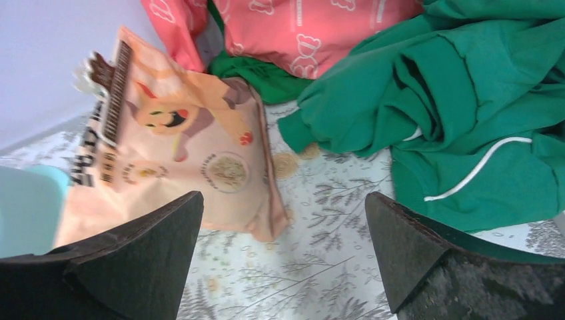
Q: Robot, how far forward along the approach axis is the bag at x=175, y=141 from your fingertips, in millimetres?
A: 126 millimetres
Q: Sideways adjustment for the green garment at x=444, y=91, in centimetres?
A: 14.1 centimetres to the right
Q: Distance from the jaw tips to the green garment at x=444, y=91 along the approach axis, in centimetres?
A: 12.9 centimetres
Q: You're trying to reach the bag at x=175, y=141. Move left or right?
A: left
